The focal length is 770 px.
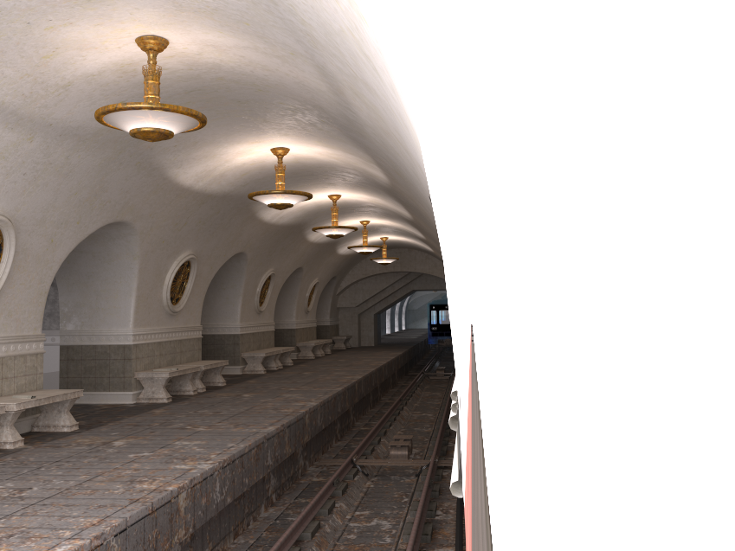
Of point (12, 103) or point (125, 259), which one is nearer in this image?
point (12, 103)

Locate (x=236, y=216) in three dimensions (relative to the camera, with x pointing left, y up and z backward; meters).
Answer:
(2.60, 1.17, -15.27)

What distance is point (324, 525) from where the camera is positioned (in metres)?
8.99

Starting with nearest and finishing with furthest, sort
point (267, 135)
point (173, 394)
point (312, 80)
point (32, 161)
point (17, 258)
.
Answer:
point (312, 80) < point (32, 161) < point (17, 258) < point (267, 135) < point (173, 394)

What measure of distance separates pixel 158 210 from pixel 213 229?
267cm

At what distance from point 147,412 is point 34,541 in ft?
22.0

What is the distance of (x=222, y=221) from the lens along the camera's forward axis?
14865 mm

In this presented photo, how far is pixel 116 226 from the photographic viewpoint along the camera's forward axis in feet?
38.6

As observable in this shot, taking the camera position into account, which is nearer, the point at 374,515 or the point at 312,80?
the point at 312,80

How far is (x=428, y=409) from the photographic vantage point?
803 inches

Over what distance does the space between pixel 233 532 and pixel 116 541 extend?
126 inches

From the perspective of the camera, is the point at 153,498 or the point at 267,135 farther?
the point at 267,135

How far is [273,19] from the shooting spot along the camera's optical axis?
5.66 metres

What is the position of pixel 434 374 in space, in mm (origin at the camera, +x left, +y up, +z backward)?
(-2553, -3778, -29509)

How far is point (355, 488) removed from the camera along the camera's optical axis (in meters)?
11.0

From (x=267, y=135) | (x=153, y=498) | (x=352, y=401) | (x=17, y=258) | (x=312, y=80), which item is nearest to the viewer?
(x=153, y=498)

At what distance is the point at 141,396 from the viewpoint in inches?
507

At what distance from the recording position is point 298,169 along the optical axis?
13595 millimetres

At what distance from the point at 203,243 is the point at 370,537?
25.2 ft

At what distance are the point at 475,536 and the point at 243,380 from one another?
13.5 meters

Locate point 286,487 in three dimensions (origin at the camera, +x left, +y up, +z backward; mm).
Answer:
(1130, -2973, -10840)

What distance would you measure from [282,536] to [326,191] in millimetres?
9470

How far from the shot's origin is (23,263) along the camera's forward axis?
948 centimetres
